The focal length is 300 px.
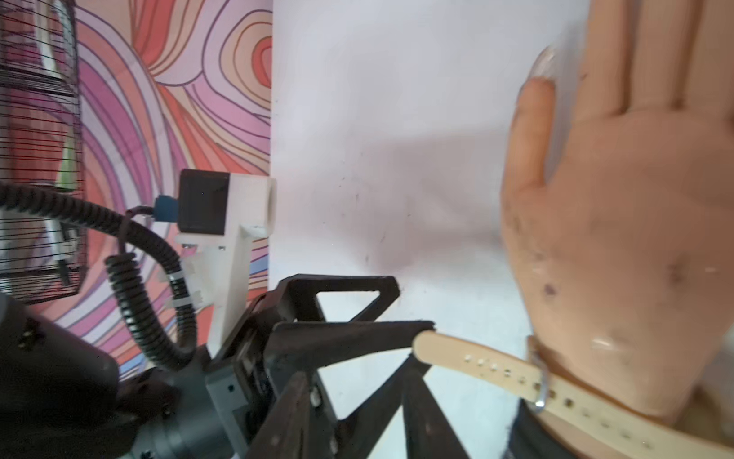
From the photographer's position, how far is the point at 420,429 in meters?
0.074

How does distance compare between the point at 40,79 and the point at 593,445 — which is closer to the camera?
the point at 593,445

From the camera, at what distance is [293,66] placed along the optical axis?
0.451 metres

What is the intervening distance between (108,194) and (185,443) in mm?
490

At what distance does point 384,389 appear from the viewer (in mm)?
145

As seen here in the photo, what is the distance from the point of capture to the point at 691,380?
102 mm

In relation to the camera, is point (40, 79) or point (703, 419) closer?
point (703, 419)

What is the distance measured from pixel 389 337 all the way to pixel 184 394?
0.359ft

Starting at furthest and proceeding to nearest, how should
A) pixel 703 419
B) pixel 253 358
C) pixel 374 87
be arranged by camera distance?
pixel 374 87 > pixel 253 358 > pixel 703 419

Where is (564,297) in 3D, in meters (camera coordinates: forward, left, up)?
(0.122, -0.078, -0.025)

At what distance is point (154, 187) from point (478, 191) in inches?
21.28

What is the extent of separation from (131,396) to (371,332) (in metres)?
0.131

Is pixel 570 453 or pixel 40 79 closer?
pixel 570 453

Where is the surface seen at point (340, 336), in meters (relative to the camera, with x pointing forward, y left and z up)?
(0.135, 0.012, -0.044)

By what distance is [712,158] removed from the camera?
0.300 feet

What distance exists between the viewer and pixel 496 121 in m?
0.185

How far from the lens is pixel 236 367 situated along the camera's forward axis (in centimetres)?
13.0

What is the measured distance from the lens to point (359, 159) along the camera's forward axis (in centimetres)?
31.2

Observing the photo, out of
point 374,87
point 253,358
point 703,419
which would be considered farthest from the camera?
point 374,87

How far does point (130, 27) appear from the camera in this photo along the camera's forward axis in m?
0.458

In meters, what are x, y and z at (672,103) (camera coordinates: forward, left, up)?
(0.101, -0.102, 0.039)

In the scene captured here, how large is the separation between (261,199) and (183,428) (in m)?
0.113

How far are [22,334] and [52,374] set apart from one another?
0.019 metres
